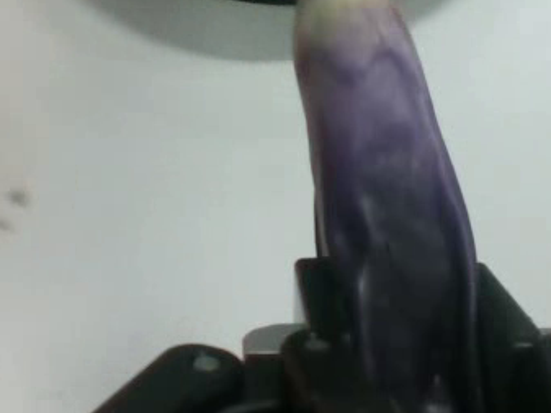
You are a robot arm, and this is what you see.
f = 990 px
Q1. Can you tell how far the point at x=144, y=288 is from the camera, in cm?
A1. Approx. 36.4 cm

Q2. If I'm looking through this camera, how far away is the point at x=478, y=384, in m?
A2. Approx. 0.156 m

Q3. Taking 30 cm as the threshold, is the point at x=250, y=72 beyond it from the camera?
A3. Yes

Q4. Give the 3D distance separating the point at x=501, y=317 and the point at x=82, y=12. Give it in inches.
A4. Approx. 10.6 in

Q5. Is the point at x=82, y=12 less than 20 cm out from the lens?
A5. No

